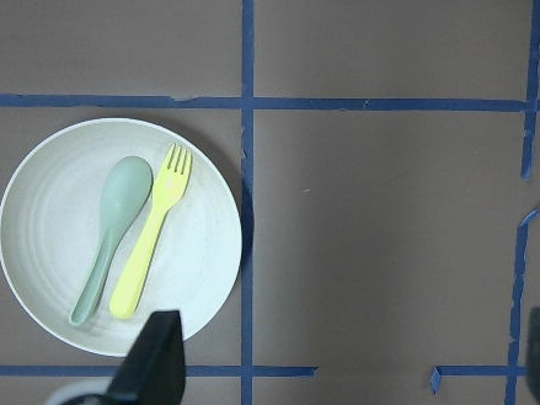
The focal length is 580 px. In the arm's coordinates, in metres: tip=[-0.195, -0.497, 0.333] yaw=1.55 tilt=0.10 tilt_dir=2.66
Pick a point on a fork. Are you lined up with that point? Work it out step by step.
Fork: pixel (172, 177)
Spot straight below the gripper: (318, 185)
Offset right in the picture ≈ -0.120 m
Offset up in the picture ≈ 0.010 m
Picture right, in the arm's axes = (cos(yaw), sin(yaw)) = (cos(1.55), sin(1.55)) = (0.021, 1.000)
Picture up, in the arm's axes = (-sin(yaw), cos(yaw)) = (-1.000, 0.021)
Move = offset right · picture right + offset up · picture up = -0.120 · (0.021, 1.000) + 0.010 · (-1.000, 0.021) = (-0.013, -0.120) m
Goal = tip + move = (-0.195, -0.497) + (-0.013, -0.120) = (-0.208, -0.617) m
Length of the move = √((-0.013)² + (-0.120)²) = 0.121 m
Lined up (within 0.02 m)? 0.121 ≥ 0.02, so no
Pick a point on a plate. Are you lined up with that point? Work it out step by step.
Plate: pixel (49, 211)
Spot straight below the gripper: (318, 185)
Offset right in the picture ≈ -0.228 m
Offset up in the picture ≈ -0.018 m
Picture right, in the arm's axes = (cos(yaw), sin(yaw)) = (cos(1.55), sin(1.55)) = (0.021, 1.000)
Picture up, in the arm's axes = (-sin(yaw), cos(yaw)) = (-1.000, 0.021)
Move = offset right · picture right + offset up · picture up = -0.228 · (0.021, 1.000) + (-0.018) · (-1.000, 0.021) = (0.013, -0.228) m
Goal = tip + move = (-0.195, -0.497) + (0.013, -0.228) = (-0.182, -0.725) m
Length of the move = √(0.013² + (-0.228)²) = 0.228 m
Lined up (within 0.02 m)? 0.228 ≥ 0.02, so no
